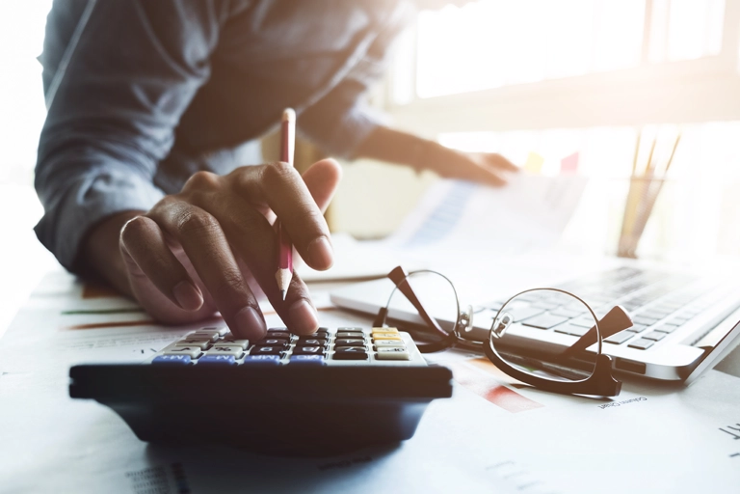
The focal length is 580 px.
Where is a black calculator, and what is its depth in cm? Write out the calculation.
Pixel: (272, 391)
Opposite edges: (69, 394), (451, 388)
Apparent size = √((451 − 69)² + (394 − 388)²) = 382 px
Actual size ≈ 13.5 cm
Depth = focal length × actual size / apparent size = 580 × 13.5 / 382 = 20.5 cm
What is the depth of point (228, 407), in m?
0.20
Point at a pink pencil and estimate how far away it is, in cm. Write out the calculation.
Pixel: (282, 235)
Opposite edges: (284, 299), (288, 108)
Apparent size = √((288 − 284)² + (299 − 108)²) = 191 px
Actual size ≈ 10.1 cm
Depth = focal length × actual size / apparent size = 580 × 10.1 / 191 = 30.7 cm
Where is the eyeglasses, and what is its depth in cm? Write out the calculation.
Pixel: (517, 332)
Opposite edges: (388, 297), (610, 357)
Apparent size = √((610 − 388)² + (357 − 297)²) = 230 px
Actual size ≈ 12.5 cm
Depth = focal length × actual size / apparent size = 580 × 12.5 / 230 = 31.5 cm
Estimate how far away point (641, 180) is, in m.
0.63
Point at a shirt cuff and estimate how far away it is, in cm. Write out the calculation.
Pixel: (91, 208)
Opposite edges: (39, 239), (143, 178)
Apparent size = √((143 − 39)² + (239 − 178)²) = 121 px
Actual size ≈ 9.7 cm
Depth = focal length × actual size / apparent size = 580 × 9.7 / 121 = 46.5 cm
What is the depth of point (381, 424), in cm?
21.4
